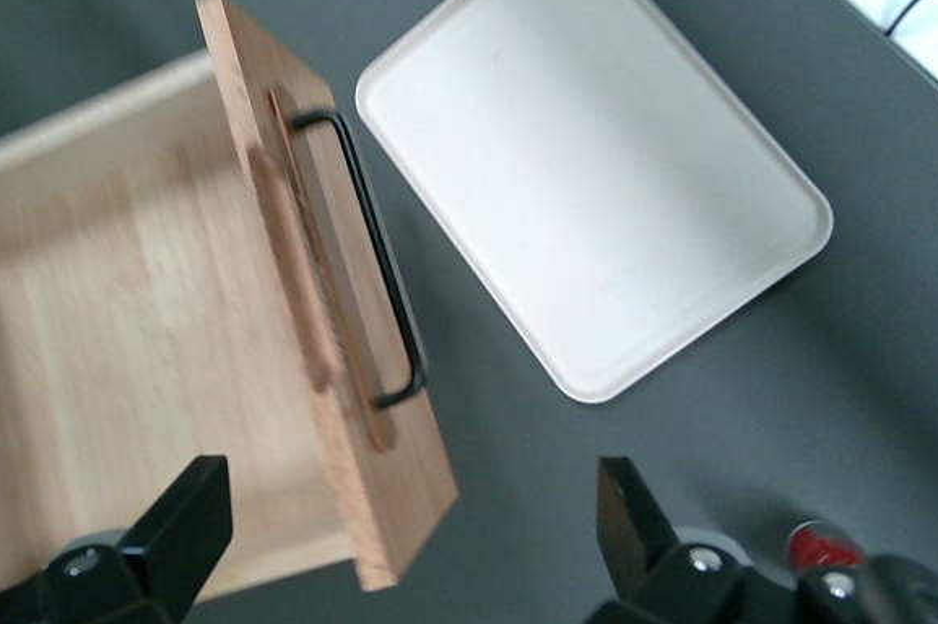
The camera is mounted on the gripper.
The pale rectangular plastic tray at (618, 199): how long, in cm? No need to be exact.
39 cm.

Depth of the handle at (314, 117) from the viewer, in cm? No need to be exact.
34 cm.

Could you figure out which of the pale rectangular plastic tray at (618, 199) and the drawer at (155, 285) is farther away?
The pale rectangular plastic tray.

